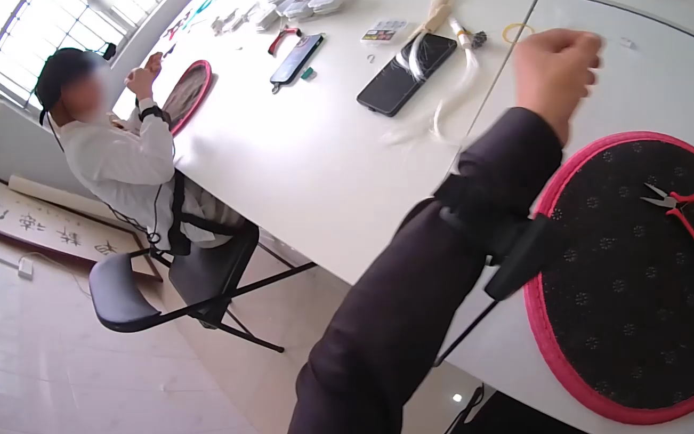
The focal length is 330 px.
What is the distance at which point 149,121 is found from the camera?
64.2cm

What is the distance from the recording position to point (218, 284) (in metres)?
1.033

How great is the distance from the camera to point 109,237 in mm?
2026

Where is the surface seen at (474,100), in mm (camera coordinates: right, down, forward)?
(157, -150, 373)

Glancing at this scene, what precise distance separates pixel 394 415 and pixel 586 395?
0.572 ft

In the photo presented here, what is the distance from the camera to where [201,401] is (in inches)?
46.78

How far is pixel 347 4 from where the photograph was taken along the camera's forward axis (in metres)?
0.624

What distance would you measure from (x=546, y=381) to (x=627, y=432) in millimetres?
104

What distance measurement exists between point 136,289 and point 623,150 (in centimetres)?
123.9

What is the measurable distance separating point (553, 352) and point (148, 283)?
2.256 m

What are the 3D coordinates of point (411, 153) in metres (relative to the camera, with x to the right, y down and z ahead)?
(0.078, -0.078, 0.392)

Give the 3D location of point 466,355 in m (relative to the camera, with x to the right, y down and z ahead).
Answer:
(0.109, 0.130, 0.272)

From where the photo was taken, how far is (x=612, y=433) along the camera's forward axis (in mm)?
168

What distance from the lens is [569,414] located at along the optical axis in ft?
0.652

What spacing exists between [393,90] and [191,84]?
0.728 meters

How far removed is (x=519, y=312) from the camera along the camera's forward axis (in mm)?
262

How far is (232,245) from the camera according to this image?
1.018 metres

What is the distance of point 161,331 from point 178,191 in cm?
103.4
